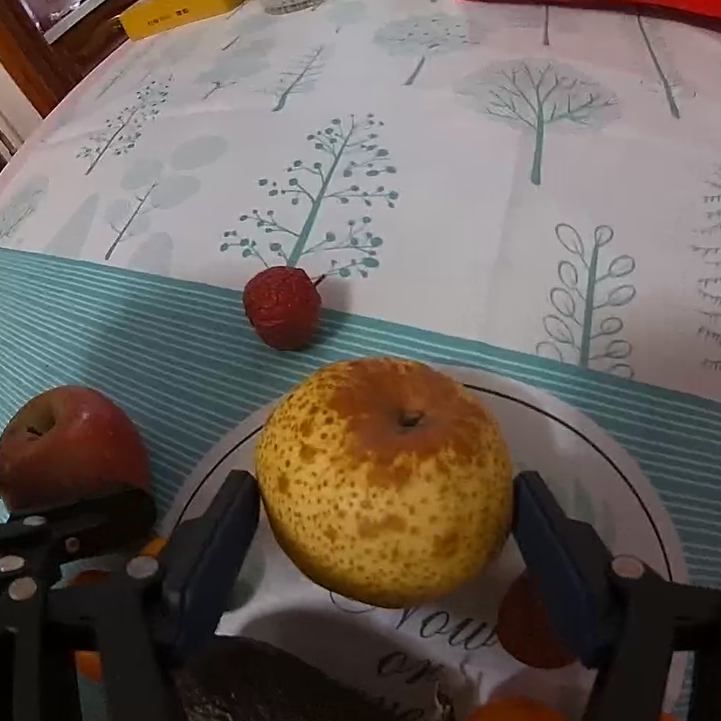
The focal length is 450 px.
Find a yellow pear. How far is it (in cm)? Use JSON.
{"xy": [383, 468], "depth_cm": 9.2}
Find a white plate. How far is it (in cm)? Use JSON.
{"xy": [388, 652], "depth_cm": 12.4}
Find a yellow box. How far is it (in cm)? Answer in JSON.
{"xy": [153, 10], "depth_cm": 37.2}
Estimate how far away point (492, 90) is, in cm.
22.3
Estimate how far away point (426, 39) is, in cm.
26.0
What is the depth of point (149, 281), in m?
0.205
